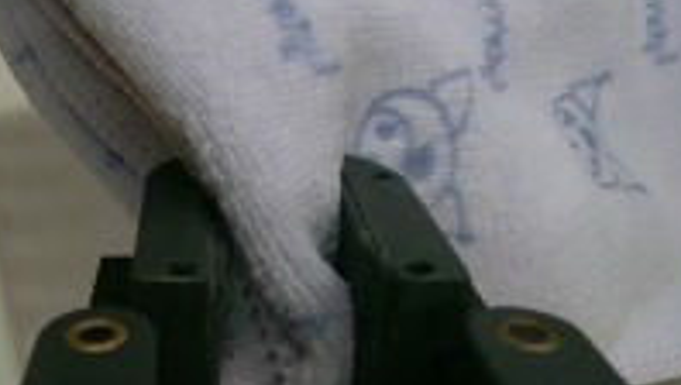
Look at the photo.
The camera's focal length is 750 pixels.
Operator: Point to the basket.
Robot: I can't tell, because I don't see any basket.
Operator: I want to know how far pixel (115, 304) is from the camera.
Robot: 81 mm
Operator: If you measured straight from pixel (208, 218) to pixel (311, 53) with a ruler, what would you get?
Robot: 27 mm
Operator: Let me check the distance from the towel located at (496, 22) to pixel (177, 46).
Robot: 70 mm
